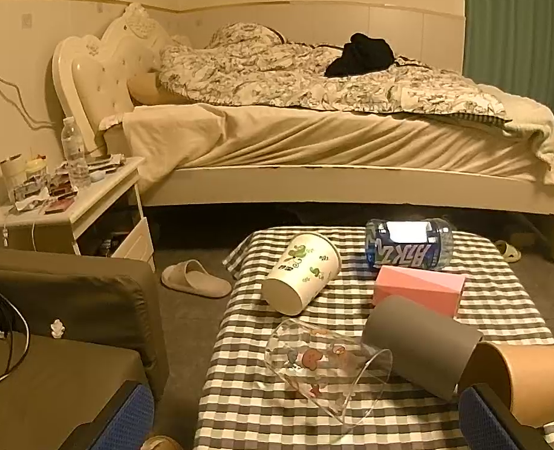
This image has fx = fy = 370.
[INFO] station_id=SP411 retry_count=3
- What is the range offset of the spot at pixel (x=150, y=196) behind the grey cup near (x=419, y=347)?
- 110.8 centimetres
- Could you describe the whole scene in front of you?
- I'm looking at a bedroom with a table in front of me covered in a black-and-white checked cloth, holding several cups, a pink box and a blue-labelled container. Behind it is a bed with a patterned cover and an ornate pale headboard, with a cluttered nightstand beside it. A dark armchair or sofa is on the left, and a slipper lies on the floor.
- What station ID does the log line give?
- The station ID in the log line is SP411.
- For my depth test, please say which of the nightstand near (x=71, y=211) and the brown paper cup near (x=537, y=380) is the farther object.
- The nightstand
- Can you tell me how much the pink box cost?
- No, I can't tell its price from what I see.
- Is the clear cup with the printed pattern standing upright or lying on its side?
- It is lying on its side.
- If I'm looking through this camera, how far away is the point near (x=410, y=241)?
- 45.5 centimetres
